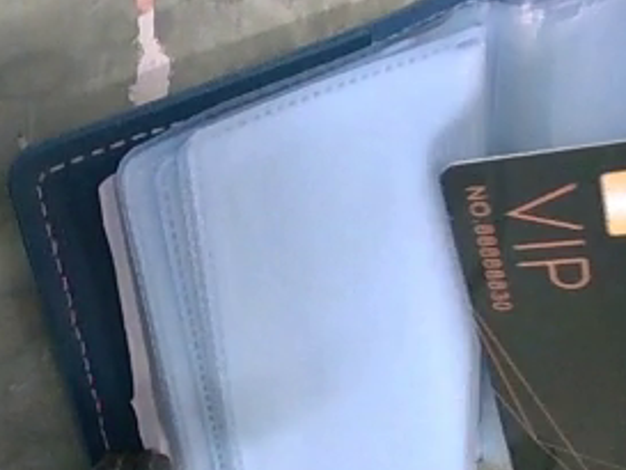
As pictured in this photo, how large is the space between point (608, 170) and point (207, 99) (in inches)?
2.32

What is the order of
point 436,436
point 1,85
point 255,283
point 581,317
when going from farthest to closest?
point 436,436
point 581,317
point 255,283
point 1,85

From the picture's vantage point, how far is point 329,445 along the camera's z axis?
15.7cm

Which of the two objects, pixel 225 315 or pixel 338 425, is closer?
pixel 225 315

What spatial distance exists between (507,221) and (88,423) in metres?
0.07

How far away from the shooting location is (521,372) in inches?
6.60

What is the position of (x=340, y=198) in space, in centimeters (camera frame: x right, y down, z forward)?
(0.4, -0.5, 14.1)

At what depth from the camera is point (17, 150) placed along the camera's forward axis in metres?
0.12

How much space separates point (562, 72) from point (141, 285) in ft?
0.26

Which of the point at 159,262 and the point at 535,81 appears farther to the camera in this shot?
the point at 535,81

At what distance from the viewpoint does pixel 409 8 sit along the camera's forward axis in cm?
15.0

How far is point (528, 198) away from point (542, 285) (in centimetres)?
1.7

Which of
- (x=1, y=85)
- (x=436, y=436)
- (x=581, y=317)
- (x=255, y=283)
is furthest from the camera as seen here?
(x=436, y=436)

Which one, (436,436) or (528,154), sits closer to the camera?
(528,154)

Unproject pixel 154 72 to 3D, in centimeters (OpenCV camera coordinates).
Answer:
(-2.2, -2.3, 12.8)

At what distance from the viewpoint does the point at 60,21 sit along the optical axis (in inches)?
4.61

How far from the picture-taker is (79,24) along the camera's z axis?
119 mm

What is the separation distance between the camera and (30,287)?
127 millimetres

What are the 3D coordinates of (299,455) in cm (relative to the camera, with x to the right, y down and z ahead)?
(-0.2, 3.8, 15.4)

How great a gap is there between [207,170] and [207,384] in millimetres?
34

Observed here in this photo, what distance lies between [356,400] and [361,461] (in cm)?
1.4

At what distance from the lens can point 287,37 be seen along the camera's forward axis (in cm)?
14.0

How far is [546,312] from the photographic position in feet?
0.52
